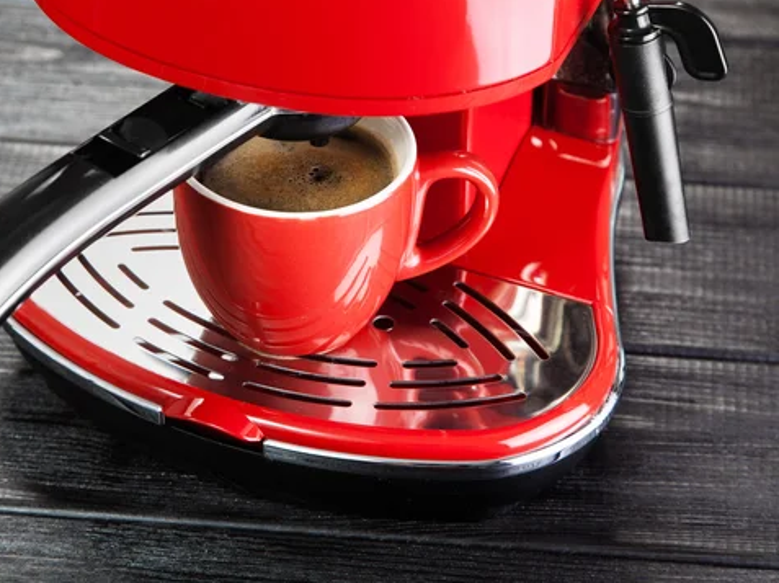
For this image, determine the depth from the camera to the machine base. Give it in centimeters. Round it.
83 cm, roughly.

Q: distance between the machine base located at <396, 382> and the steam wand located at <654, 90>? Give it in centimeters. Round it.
I'd say 15 cm.

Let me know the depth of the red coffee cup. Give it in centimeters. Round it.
About 80 cm.

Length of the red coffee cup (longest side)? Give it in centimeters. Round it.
It comes to about 12 cm.

